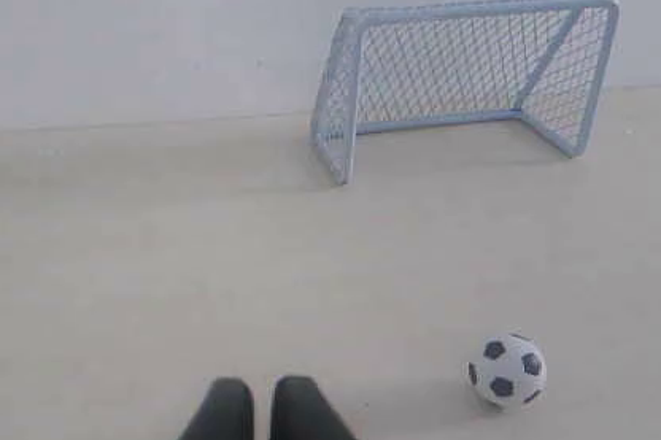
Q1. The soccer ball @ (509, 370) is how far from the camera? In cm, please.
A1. Somewhere near 36.4 cm.

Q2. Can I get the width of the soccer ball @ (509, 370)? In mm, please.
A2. I'd put it at 34 mm.

